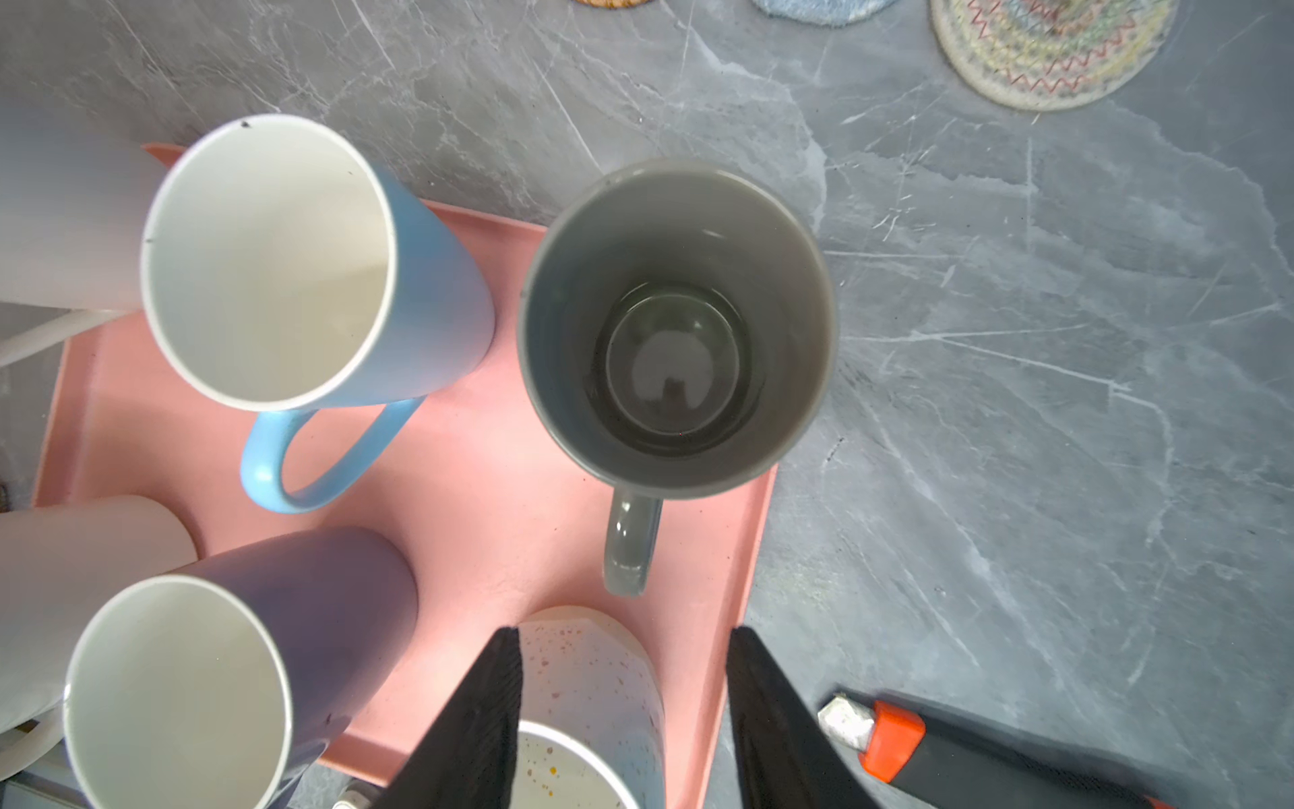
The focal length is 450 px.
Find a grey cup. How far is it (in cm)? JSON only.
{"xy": [676, 330], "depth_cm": 22.3}
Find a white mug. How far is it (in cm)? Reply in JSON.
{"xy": [105, 537], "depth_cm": 21.0}
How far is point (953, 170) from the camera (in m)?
0.22
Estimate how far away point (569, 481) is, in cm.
23.1
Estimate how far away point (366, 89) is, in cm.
24.9
